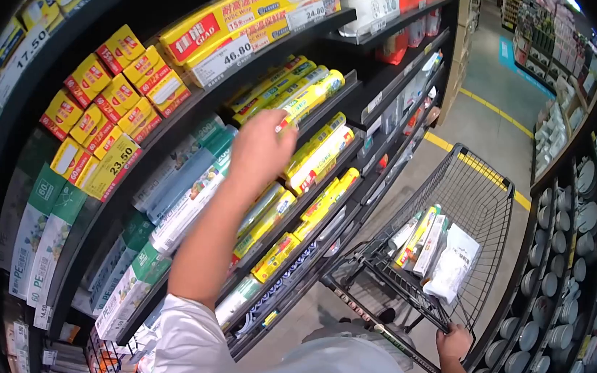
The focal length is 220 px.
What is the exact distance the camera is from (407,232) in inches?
34.67

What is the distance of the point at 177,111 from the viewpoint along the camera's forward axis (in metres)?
0.25

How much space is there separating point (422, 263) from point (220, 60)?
2.996ft

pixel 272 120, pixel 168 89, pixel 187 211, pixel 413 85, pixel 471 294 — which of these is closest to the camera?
pixel 168 89

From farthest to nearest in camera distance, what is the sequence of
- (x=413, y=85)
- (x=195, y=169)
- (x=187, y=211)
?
(x=413, y=85) > (x=195, y=169) > (x=187, y=211)

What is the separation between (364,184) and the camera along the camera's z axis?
1.13 meters

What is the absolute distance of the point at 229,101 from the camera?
50.5cm

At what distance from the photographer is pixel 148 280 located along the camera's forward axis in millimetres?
332

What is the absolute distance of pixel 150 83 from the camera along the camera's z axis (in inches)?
8.25

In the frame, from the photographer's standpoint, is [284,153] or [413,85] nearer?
[284,153]

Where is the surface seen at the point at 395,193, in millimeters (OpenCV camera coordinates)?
(707, 39, 1520)

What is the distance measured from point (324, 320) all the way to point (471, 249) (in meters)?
0.97

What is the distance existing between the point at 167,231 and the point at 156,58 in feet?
0.93

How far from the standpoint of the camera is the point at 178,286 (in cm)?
27.1

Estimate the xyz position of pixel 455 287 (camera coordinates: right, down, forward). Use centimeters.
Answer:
(61.0, 37.5, 63.7)

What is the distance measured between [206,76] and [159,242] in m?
0.29

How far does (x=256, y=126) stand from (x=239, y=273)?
435mm

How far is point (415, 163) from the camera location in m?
1.60

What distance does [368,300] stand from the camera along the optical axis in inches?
47.12

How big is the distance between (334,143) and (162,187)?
1.499 ft

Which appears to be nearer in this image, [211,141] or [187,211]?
[187,211]

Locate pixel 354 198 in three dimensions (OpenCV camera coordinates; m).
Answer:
(0.288, 0.059, 1.120)
